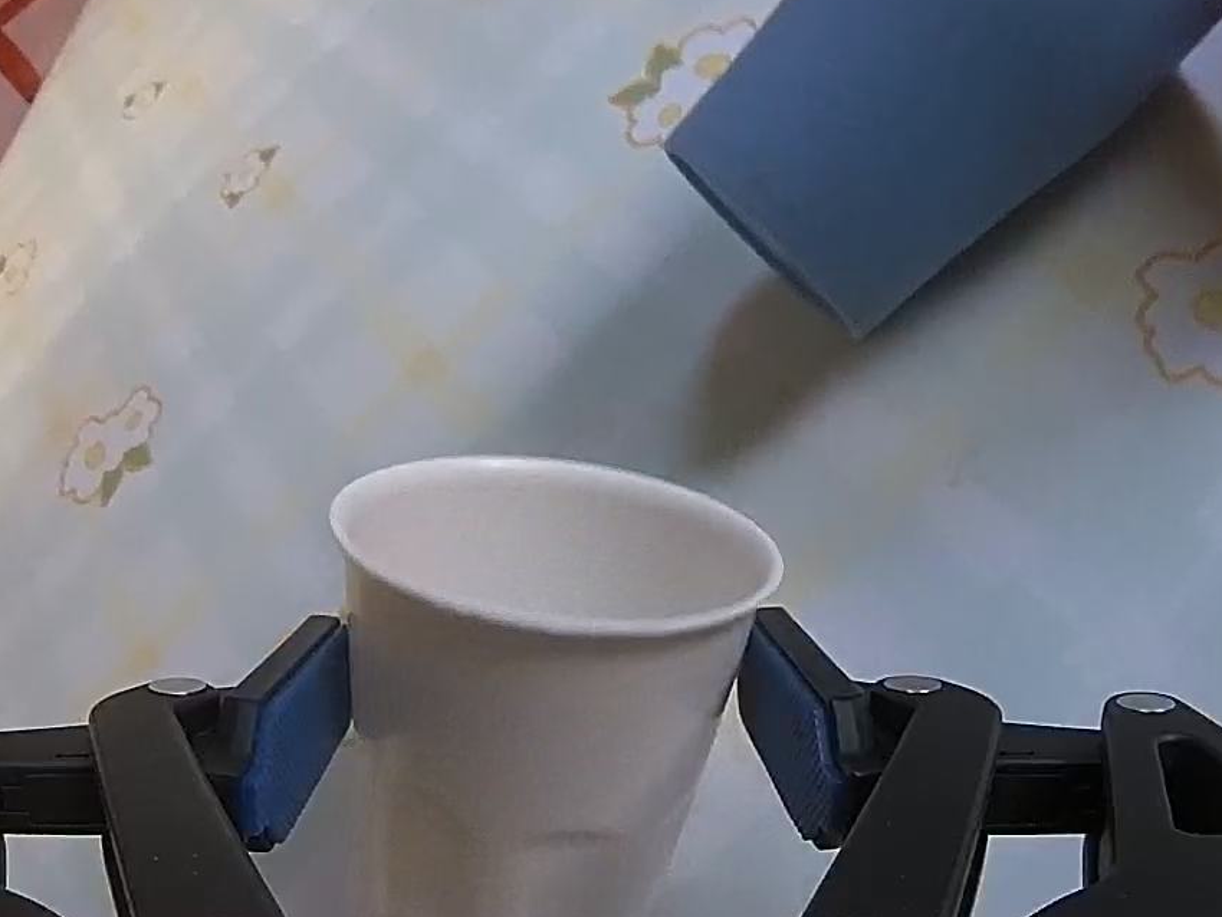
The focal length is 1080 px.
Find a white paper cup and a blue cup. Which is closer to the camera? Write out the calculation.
White paper cup: pixel (547, 676), depth ≈ 11.0 cm
Blue cup: pixel (956, 29), depth ≈ 16.3 cm
Comparison: 11.0 < 16.3
Closer: white paper cup
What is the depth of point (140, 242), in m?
0.360
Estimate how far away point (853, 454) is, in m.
0.197
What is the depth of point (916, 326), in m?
0.203
